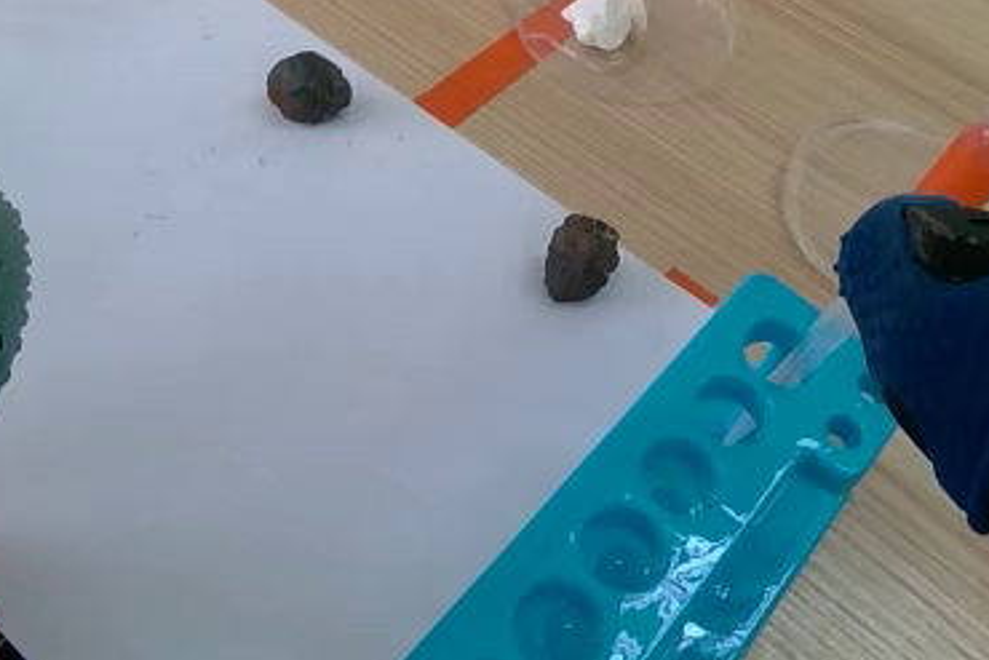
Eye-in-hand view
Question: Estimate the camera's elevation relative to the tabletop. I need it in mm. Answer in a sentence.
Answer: The lens's height over the tabletop is 283mm.

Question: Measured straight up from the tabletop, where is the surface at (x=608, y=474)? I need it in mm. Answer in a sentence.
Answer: The surface at (x=608, y=474) is 70mm above the tabletop.

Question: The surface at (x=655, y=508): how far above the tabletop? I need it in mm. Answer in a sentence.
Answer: Measured up from the tabletop, the surface at (x=655, y=508) is at 72mm.

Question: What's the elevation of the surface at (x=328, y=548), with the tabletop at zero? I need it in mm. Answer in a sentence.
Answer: Measured up from the tabletop, the surface at (x=328, y=548) is at 0mm.

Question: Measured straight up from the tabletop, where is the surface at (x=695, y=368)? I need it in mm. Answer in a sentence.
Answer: Measured up from the tabletop, the surface at (x=695, y=368) is at 71mm.

